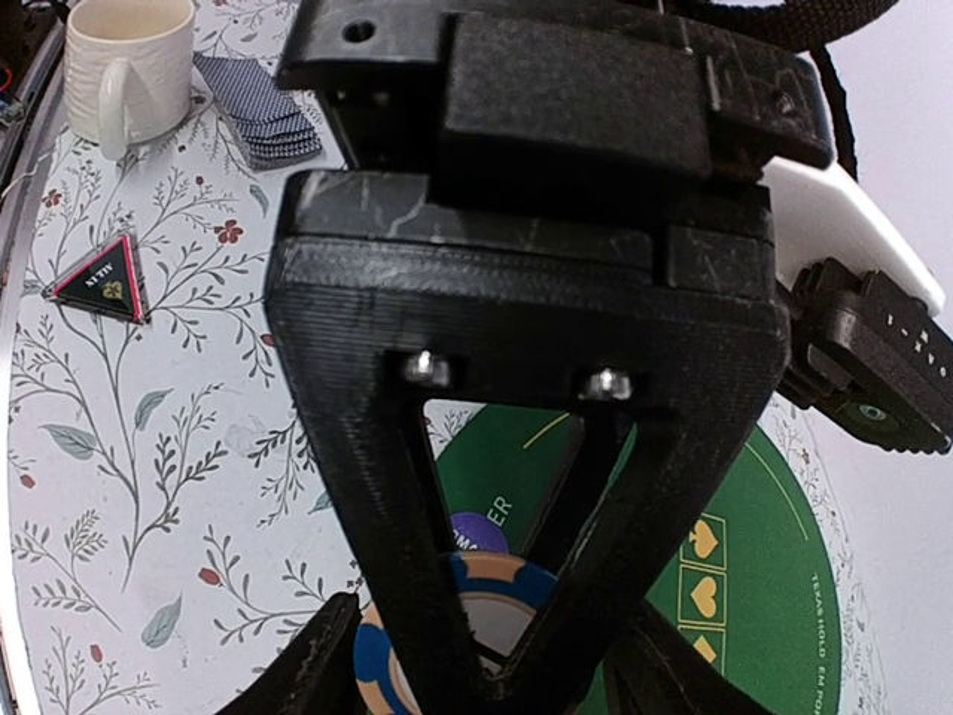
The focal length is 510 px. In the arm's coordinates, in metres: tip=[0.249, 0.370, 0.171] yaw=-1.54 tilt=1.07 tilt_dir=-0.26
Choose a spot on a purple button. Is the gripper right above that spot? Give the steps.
Purple button: pixel (480, 532)
Going straight down, the gripper lands at: (486, 614)
Error right in the image ≈ 0.078 m
Error up in the image ≈ 0.055 m
Image right, in the arm's axes = (cos(yaw), sin(yaw)) = (cos(-1.54), sin(-1.54)) = (0.031, -1.000)
Image up, in the arm's axes = (-sin(yaw), cos(yaw)) = (1.000, 0.031)
Move = error right × image right + error up × image up = 0.078 × (0.031, -1.000) + 0.055 × (1.000, 0.031) = (0.057, -0.076) m
New position = tip + move = (0.249, 0.370) + (0.057, -0.076) = (0.306, 0.294) m
Length of the move = √(0.057² + (-0.076)²) = 0.095 m
Lined up (within 0.02 m)? 0.095 ≥ 0.02, so no
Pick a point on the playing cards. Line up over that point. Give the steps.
Playing cards: pixel (261, 119)
Going straight down, the gripper lands at: (486, 614)
Error right in the image ≈ -0.105 m
Error up in the image ≈ 0.307 m
Image right, in the arm's axes = (cos(yaw), sin(yaw)) = (cos(-1.54), sin(-1.54)) = (0.031, -1.000)
Image up, in the arm's axes = (-sin(yaw), cos(yaw)) = (1.000, 0.031)
Move = error right × image right + error up × image up = -0.105 × (0.031, -1.000) + 0.307 × (1.000, 0.031) = (0.304, 0.115) m
New position = tip + move = (0.249, 0.370) + (0.304, 0.115) = (0.553, 0.485) m
Length of the move = √(0.304² + 0.115²) = 0.325 m
Lined up to begin with (within 0.02 m)? 0.325 ≥ 0.02, so no
